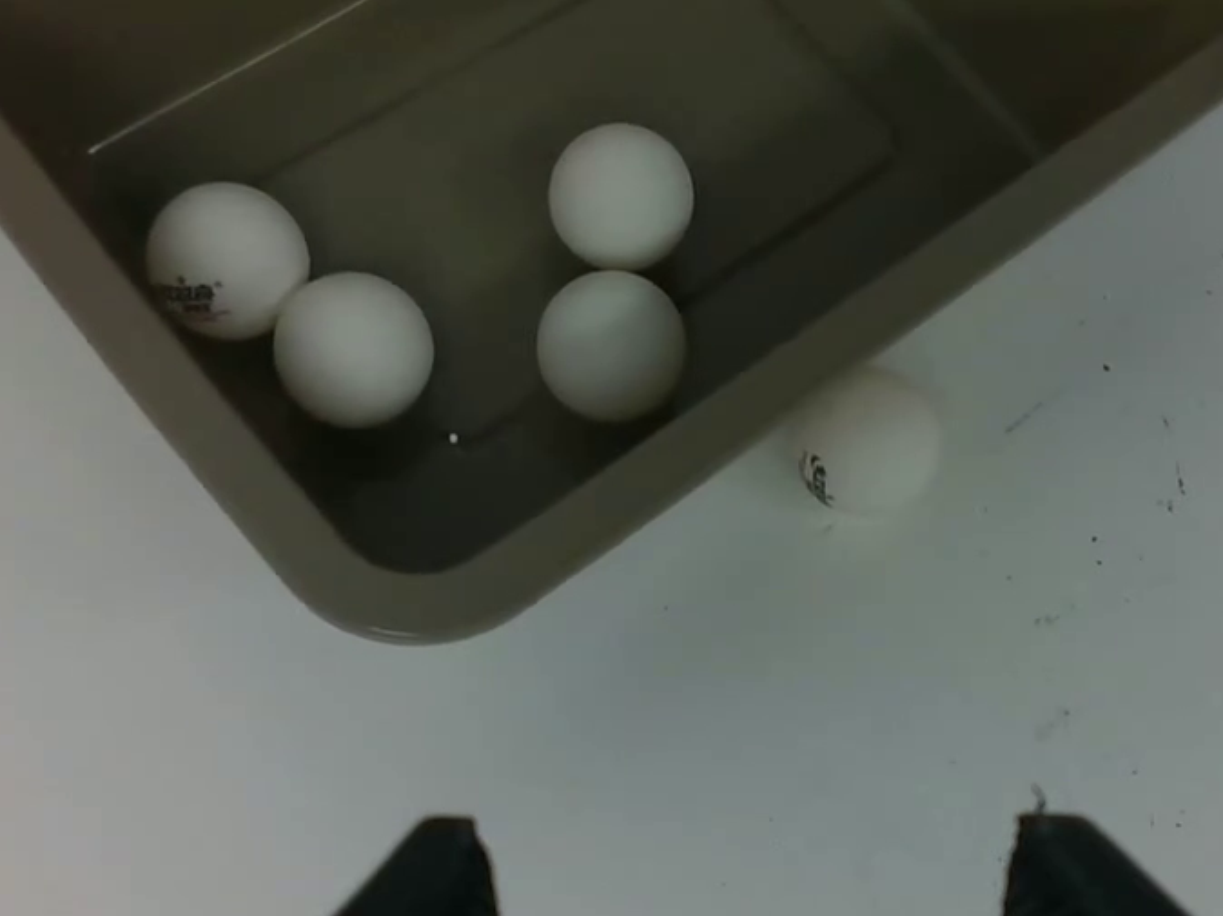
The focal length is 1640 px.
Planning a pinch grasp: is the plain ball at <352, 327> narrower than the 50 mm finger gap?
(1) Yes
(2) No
(1) Yes
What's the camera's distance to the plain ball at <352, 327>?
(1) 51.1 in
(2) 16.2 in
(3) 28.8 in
(2) 16.2 in
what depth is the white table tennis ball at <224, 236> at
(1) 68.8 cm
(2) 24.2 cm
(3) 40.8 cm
(3) 40.8 cm
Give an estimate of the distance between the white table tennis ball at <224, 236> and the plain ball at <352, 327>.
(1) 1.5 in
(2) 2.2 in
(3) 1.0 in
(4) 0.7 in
(1) 1.5 in
